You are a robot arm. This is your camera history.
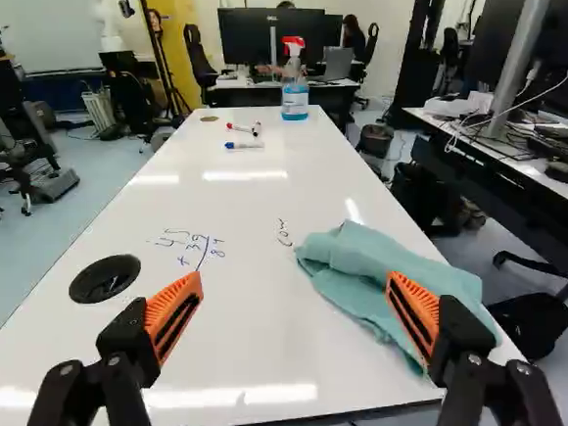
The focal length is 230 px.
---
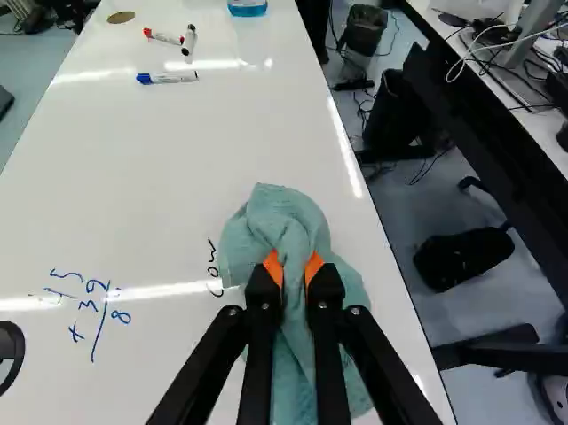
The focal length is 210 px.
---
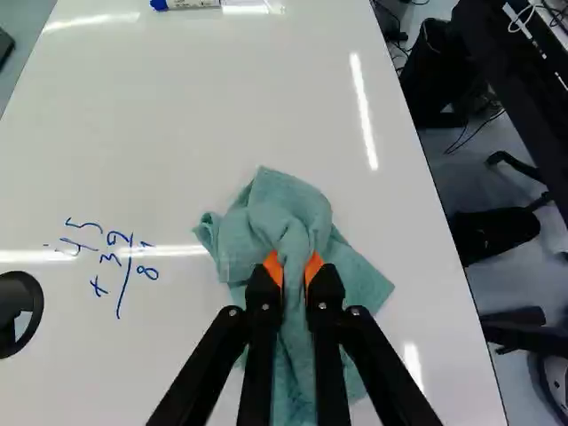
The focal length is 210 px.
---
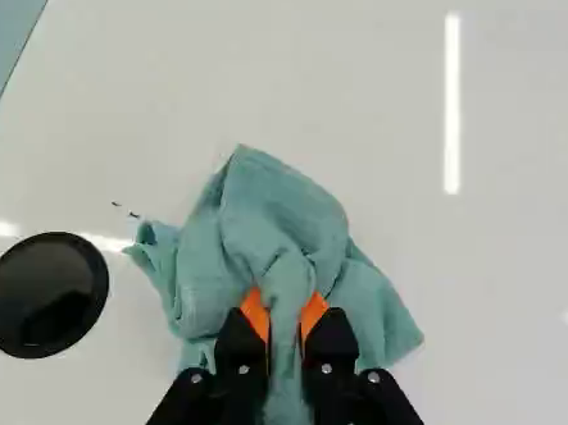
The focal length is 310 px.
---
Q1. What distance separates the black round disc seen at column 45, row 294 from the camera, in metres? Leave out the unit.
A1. 0.21

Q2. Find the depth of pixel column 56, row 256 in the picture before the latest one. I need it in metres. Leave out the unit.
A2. 0.23

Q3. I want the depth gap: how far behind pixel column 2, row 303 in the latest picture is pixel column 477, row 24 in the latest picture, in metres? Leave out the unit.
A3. 0.13

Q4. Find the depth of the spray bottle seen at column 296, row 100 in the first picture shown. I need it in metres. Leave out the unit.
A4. 0.93

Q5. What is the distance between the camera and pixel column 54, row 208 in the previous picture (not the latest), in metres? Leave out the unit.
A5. 0.25

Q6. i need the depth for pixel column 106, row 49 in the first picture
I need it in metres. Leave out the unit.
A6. 2.30

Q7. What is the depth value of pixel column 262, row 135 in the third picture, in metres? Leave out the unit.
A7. 0.29

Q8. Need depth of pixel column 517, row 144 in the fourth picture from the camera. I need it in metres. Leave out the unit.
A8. 0.28

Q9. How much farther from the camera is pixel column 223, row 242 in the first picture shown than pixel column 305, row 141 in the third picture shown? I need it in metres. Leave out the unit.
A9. 0.11

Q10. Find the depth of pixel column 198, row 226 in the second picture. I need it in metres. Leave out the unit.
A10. 0.30

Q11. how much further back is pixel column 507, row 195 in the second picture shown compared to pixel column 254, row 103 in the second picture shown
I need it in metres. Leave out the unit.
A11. 0.08

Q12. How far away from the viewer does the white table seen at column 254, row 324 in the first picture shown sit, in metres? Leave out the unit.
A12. 0.27

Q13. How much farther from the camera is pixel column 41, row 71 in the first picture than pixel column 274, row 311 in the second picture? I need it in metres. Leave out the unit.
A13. 3.43

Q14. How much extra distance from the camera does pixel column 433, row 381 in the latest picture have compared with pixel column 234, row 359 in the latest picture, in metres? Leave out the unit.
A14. 0.09

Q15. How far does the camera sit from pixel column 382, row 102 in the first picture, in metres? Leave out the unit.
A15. 4.39

